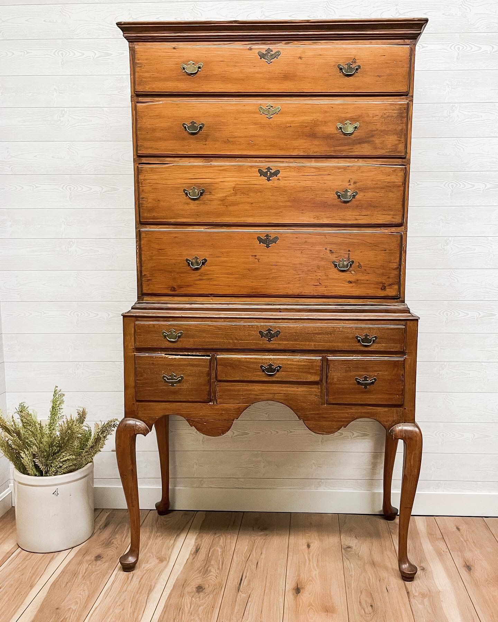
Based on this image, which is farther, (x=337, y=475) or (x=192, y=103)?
(x=337, y=475)

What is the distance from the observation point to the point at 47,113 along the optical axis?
2443mm

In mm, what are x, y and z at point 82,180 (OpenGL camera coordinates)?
(-723, 568, -2465)

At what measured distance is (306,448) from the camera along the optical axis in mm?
2545

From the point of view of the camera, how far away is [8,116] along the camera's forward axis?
8.05 ft

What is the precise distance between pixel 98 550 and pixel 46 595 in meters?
0.31

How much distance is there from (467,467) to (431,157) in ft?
4.49

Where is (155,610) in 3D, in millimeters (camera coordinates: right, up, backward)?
(-304, -973, -1841)

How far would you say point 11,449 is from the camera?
7.49 ft

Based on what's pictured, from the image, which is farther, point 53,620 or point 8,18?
point 8,18

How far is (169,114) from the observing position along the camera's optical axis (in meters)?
1.93

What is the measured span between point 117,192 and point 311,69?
1009 mm

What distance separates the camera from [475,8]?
2.30m

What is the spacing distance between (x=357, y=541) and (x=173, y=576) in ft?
2.46

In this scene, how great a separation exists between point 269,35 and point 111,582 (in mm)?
1960

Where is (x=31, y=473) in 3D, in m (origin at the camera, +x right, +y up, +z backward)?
(-0.85, -0.64, -2.21)

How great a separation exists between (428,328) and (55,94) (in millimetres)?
1896

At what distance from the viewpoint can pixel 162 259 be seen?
1.99 metres

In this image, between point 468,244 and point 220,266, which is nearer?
point 220,266

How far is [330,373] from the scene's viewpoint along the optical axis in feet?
6.43

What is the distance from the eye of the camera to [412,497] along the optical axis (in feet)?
6.60
